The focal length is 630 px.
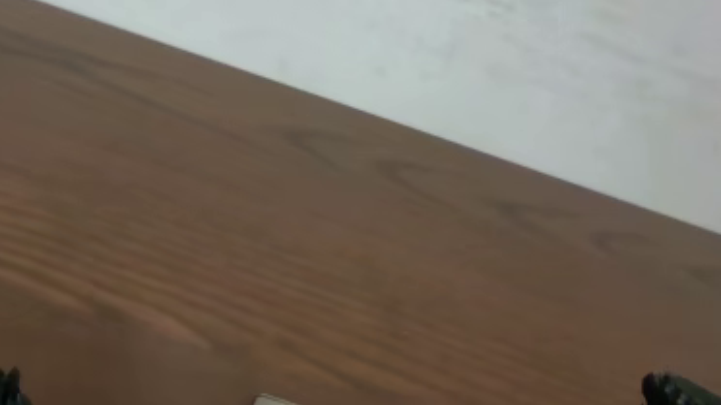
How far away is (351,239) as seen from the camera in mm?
428

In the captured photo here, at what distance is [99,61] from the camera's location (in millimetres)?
513

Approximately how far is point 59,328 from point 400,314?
18.9cm

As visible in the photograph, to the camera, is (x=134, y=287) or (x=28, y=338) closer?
(x=28, y=338)

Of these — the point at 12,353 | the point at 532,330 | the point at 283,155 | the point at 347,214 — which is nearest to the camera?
the point at 12,353

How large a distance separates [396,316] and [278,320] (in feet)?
0.249

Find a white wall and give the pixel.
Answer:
[535, 10]

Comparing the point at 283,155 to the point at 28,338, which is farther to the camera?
the point at 283,155

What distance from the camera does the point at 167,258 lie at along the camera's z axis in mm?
354

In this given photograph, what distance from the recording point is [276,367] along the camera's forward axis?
1.041 ft

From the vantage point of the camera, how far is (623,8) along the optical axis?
1.863 ft

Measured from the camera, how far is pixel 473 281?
437mm

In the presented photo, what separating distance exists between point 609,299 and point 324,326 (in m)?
0.246

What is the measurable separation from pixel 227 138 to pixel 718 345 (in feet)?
1.322

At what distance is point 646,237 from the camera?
0.597m

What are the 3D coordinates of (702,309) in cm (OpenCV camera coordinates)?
(27.9, 8.7, 52.1)

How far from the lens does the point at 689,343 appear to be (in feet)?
1.538

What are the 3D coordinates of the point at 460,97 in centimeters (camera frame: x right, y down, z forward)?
(9.7, -10.2, 61.5)
